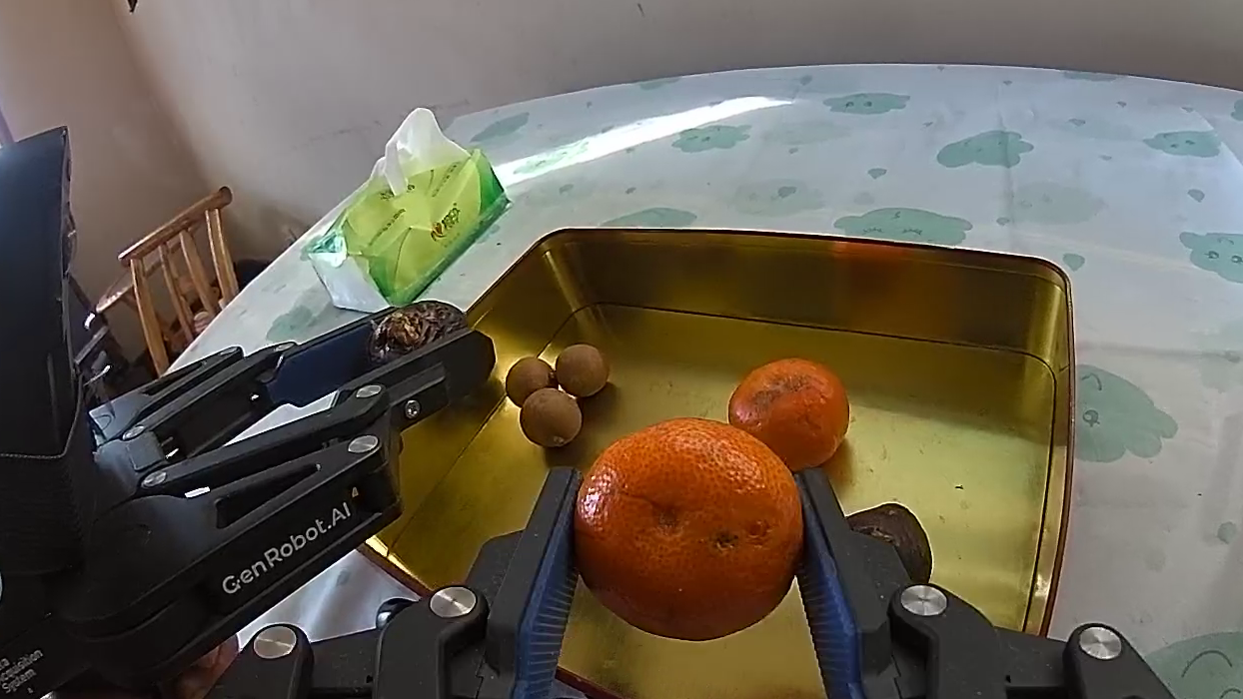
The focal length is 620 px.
1. With y measured upward from the image's bottom edge, is the y of the large orange at (687,511) greater than the y of the dark wrinkled fruit at (399,331)?
no
2. Suppose the picture is spun 180°: on which side of the small dark round fruit at (915,543) does the dark wrinkled fruit at (399,331) land, left or right?
right
3. Using column numbers that increase to the right, is the column of the large orange at (687,511) the smaller number compared with the dark wrinkled fruit at (399,331)?
no
4. Explaining to a person looking back at the camera: is the large orange at (687,511) on their right or left relative to the small dark round fruit at (915,543)?
right
5. With view-space z negative in front of the camera, would the small dark round fruit at (915,543) or the large orange at (687,511) have a z of greater magnitude? Answer the large orange at (687,511) or the small dark round fruit at (915,543).
the small dark round fruit
